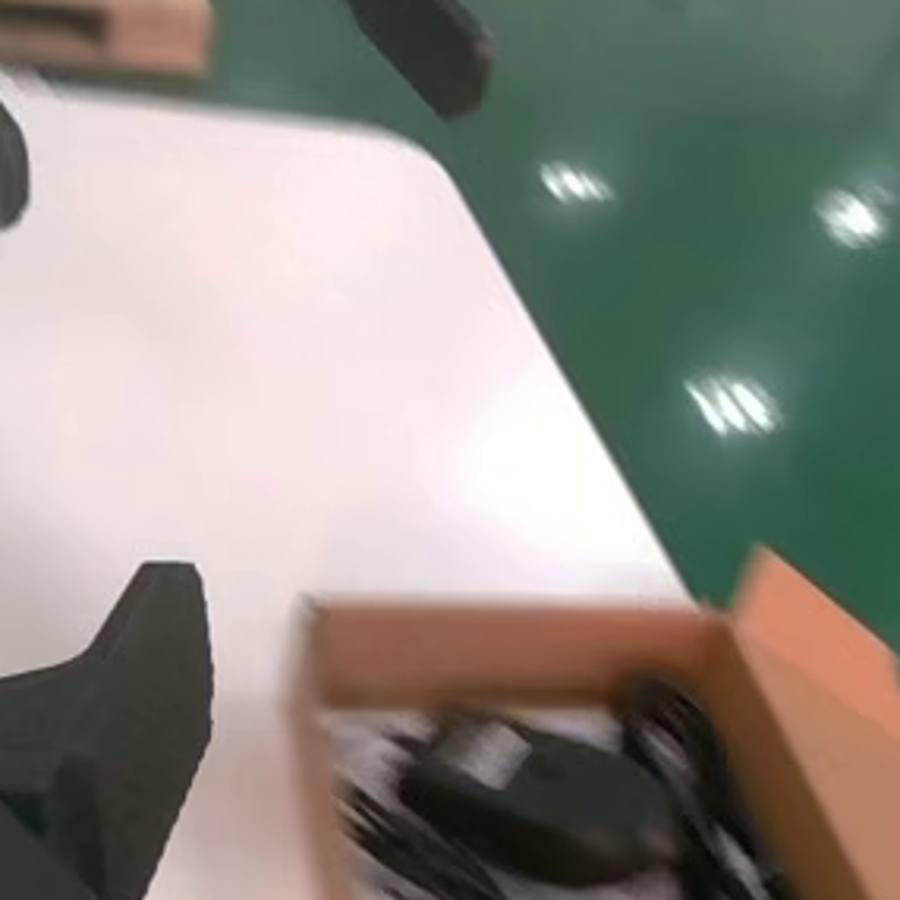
Question: Length of the mouse seen at (527, 800)? Round it.
Answer: around 4 inches

Question: would the mouse seen at (527, 800) be more than 1.3 inches across
Answer: yes

